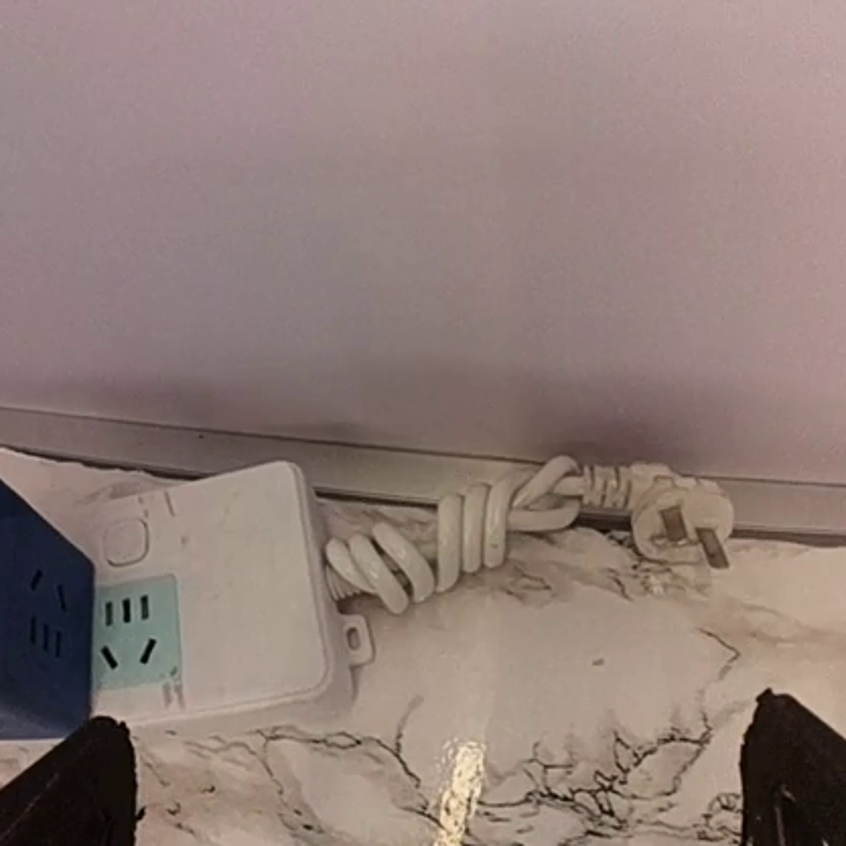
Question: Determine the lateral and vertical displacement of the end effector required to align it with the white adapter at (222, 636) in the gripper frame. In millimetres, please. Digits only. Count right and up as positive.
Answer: [-58, -53]

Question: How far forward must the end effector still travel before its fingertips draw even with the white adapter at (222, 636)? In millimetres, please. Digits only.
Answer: 80

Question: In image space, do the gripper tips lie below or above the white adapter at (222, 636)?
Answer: below

